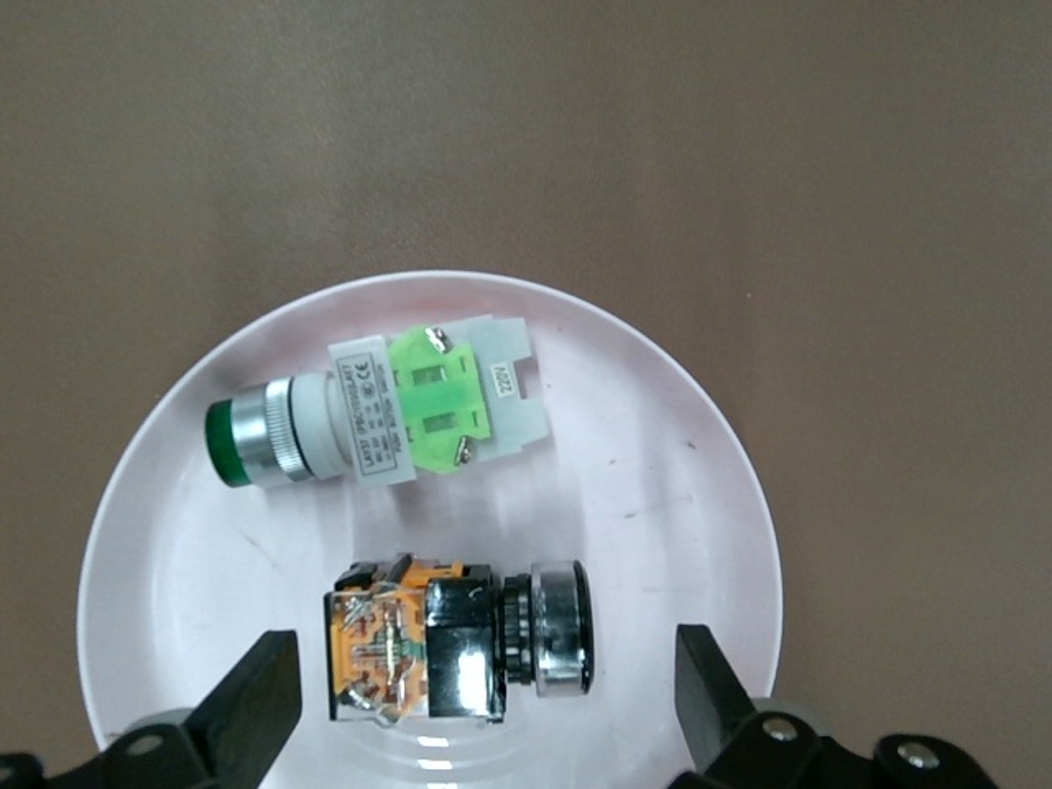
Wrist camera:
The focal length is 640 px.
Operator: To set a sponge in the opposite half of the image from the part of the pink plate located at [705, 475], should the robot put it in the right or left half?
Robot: left
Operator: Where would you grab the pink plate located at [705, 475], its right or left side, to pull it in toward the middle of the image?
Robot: left
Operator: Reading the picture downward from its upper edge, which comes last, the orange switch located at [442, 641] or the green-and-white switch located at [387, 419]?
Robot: the orange switch
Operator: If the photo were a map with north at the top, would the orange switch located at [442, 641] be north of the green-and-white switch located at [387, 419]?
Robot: no
